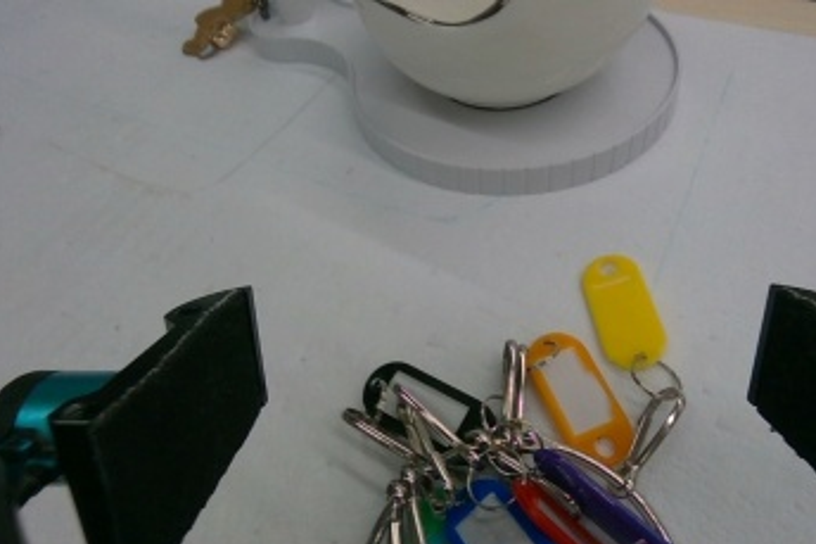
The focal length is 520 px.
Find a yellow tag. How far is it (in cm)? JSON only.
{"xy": [615, 293], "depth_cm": 19.2}
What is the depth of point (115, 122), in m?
0.29
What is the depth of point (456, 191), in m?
0.23
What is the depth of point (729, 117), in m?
0.24
